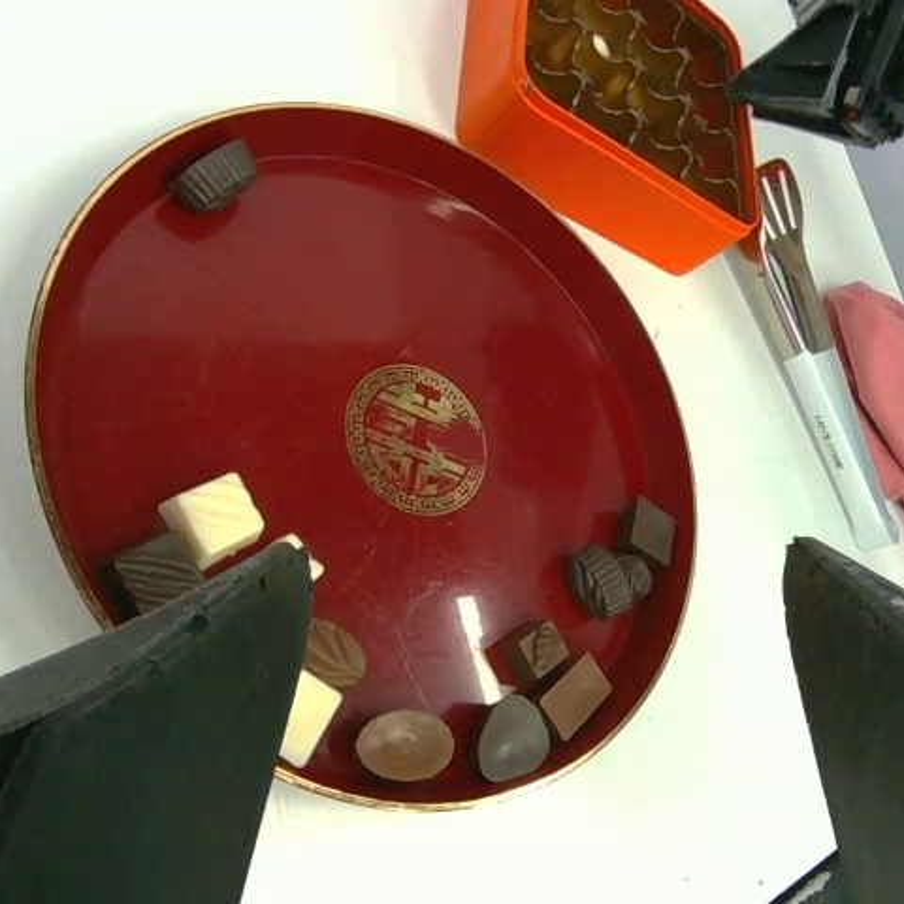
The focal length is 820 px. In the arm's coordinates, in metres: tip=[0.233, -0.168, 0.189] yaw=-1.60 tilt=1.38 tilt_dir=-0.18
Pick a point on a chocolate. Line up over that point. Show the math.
Chocolate: pixel (579, 692)
Spot straight below the gripper: (235, 689)
Error right in the image ≈ 0.136 m
Error up in the image ≈ 0.010 m
Image right, in the arm's axes = (cos(yaw), sin(yaw)) = (cos(-1.60), sin(-1.60)) = (-0.029, -1.000)
Image up, in the arm's axes = (-sin(yaw), cos(yaw)) = (1.000, -0.029)
Move = error right * image right + error up * image up = 0.136 * (-0.029, -1.000) + 0.010 * (1.000, -0.029) = (0.006, -0.136) m
Target = tip + move = (0.233, -0.168) + (0.006, -0.136) = (0.239, -0.304) m
Distance to move = sqrt(0.006^2 + (-0.136)^2) = 0.136 m
Lined up already (within 0.02 m)? 0.136 >= 0.02, so no
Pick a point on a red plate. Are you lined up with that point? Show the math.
Red plate: pixel (223, 321)
Spot straight below the gripper: (235, 689)
Error right in the image ≈ -0.029 m
Error up in the image ≈ 0.136 m
Image right, in the arm's axes = (cos(yaw), sin(yaw)) = (cos(-1.60), sin(-1.60)) = (-0.029, -1.000)
Image up, in the arm's axes = (-sin(yaw), cos(yaw)) = (1.000, -0.029)
Move = error right * image right + error up * image up = -0.029 * (-0.029, -1.000) + 0.136 * (1.000, -0.029) = (0.137, 0.025) m
Target = tip + move = (0.233, -0.168) + (0.137, 0.025) = (0.370, -0.143) m
Distance to move = sqrt(0.137^2 + 0.025^2) = 0.139 m
Lined up (within 0.02 m)? 0.139 >= 0.02, so no
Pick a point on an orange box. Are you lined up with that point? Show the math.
Orange box: pixel (673, 217)
Spot straight below the gripper: (235, 689)
Error right in the image ≈ 0.197 m
Error up in the image ≈ 0.284 m
Image right, in the arm's axes = (cos(yaw), sin(yaw)) = (cos(-1.60), sin(-1.60)) = (-0.029, -1.000)
Image up, in the arm's axes = (-sin(yaw), cos(yaw)) = (1.000, -0.029)
Move = error right * image right + error up * image up = 0.197 * (-0.029, -1.000) + 0.284 * (1.000, -0.029) = (0.278, -0.205) m
Target = tip + move = (0.233, -0.168) + (0.278, -0.205) = (0.511, -0.373) m
Distance to move = sqrt(0.278^2 + (-0.205)^2) = 0.345 m
Lined up (within 0.02 m)? 0.345 >= 0.02, so no
